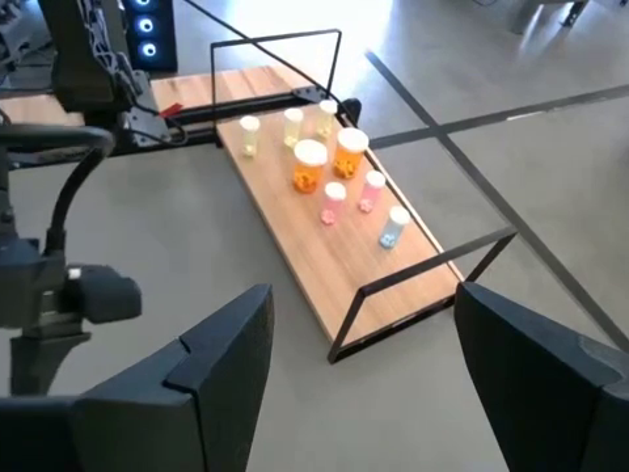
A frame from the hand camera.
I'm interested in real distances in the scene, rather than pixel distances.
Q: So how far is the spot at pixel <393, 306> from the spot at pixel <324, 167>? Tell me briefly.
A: Roughly 25 cm in a straight line.
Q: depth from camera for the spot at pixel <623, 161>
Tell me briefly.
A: That's 224 cm.
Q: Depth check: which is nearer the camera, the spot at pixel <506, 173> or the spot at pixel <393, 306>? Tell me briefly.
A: The spot at pixel <393, 306> is closer to the camera.
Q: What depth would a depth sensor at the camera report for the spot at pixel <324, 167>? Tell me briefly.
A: About 66 cm.
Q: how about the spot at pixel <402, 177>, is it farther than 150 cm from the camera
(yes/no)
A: Yes
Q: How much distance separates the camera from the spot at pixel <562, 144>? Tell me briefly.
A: About 226 cm.
